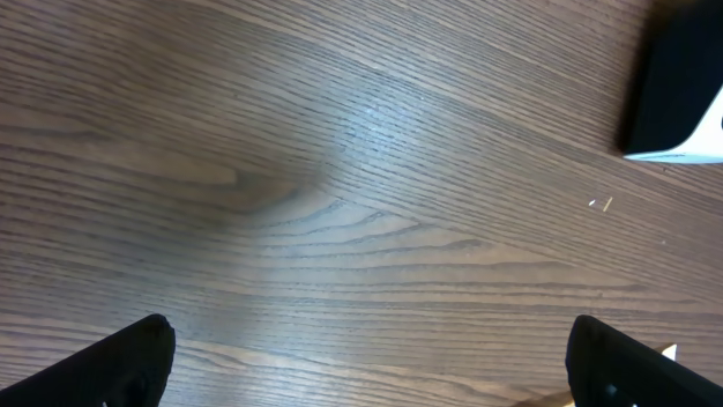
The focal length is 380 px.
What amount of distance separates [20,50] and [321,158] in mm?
172

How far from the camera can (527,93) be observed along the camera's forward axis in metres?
0.28

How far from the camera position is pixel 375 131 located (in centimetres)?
25.5

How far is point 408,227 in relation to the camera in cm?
27.8

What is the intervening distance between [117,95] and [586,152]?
13.13 inches

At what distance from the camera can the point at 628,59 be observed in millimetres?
289

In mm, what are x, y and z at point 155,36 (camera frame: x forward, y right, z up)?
(213, -118, 95)

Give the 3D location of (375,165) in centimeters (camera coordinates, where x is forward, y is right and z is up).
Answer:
(26.1, 1.0, 2.6)

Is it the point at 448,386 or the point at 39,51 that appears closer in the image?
the point at 39,51

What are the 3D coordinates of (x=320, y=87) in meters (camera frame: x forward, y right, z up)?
(0.240, -0.026, 0.074)

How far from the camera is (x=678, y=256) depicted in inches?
13.84

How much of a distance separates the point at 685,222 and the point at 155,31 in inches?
17.87

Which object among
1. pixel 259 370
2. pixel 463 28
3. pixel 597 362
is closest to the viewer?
pixel 597 362

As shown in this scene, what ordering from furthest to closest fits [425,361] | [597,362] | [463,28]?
[425,361] → [463,28] → [597,362]

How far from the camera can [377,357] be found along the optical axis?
0.30m

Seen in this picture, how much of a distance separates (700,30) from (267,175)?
0.970 feet

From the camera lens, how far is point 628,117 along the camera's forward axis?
0.30m

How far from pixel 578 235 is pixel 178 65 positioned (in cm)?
32.7

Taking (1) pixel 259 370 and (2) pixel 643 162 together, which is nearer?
(1) pixel 259 370

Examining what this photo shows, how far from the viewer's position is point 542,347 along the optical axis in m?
0.34

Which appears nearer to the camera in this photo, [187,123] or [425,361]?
[187,123]

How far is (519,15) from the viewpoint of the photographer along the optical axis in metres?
0.26

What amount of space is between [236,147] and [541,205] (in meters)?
0.24
